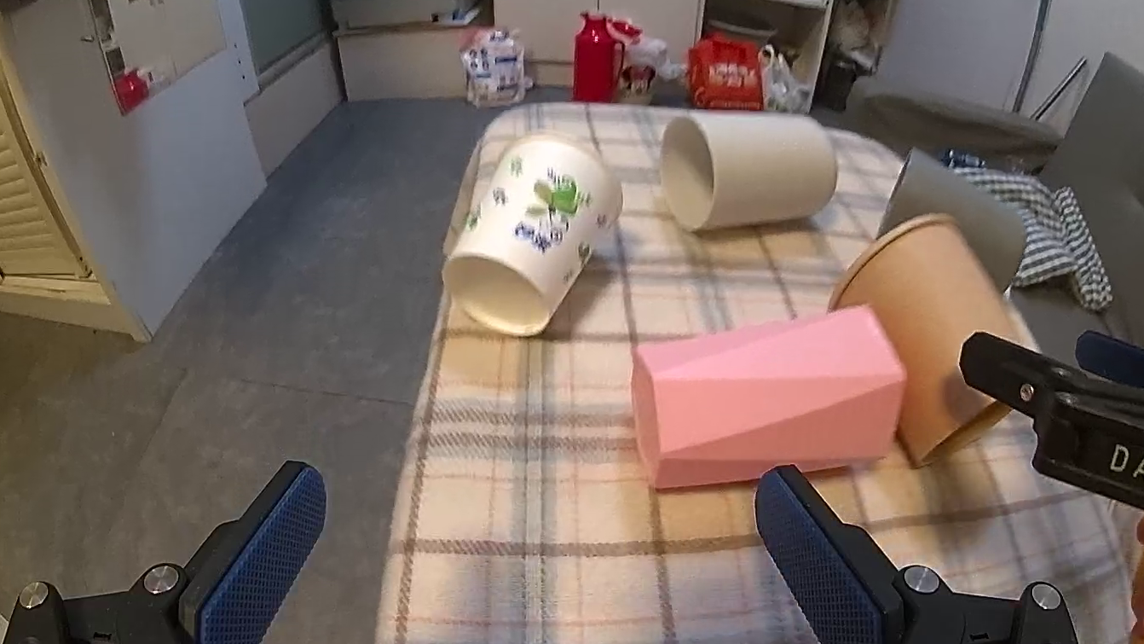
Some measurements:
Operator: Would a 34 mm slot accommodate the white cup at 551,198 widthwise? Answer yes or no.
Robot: No.
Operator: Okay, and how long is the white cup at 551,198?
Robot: The object referred to as the white cup at 551,198 is roughly 101 mm long.
